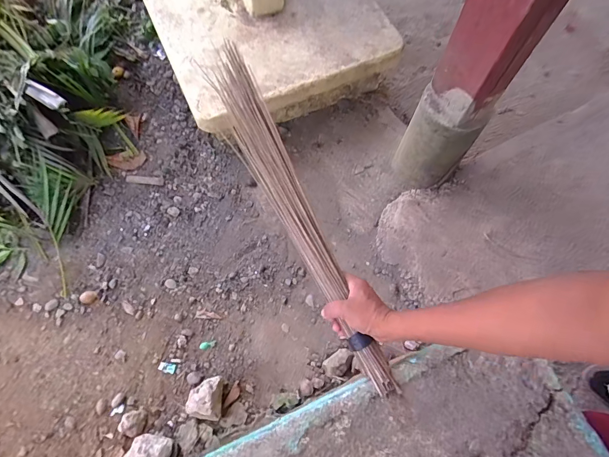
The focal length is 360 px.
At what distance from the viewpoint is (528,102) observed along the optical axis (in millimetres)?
1693

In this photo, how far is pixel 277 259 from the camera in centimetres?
120.5

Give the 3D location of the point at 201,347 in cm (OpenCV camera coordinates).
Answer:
(-31.8, 36.9, 110.5)

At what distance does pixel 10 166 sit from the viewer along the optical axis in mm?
1092

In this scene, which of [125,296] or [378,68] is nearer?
[125,296]

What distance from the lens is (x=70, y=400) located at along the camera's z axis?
41.04 inches

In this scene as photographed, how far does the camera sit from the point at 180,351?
1.098 m

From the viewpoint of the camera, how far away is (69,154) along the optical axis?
1219 millimetres

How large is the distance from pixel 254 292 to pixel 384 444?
754 mm

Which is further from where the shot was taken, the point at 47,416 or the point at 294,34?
the point at 294,34

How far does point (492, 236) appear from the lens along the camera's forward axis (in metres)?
1.184

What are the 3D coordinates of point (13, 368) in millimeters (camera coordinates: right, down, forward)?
(-866, 416, 1062)

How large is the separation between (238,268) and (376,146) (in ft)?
2.308

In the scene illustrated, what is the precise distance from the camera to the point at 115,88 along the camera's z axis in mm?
1372

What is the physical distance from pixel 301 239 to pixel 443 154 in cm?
75.6

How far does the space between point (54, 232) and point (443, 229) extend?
129.1 centimetres

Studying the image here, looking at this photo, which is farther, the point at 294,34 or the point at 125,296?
the point at 294,34

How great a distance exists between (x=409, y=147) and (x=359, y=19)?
1.824 feet

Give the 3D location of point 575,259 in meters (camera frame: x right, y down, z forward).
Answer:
(0.845, 0.097, 1.114)

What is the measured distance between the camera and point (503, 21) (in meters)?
0.817

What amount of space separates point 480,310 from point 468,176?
1.012m
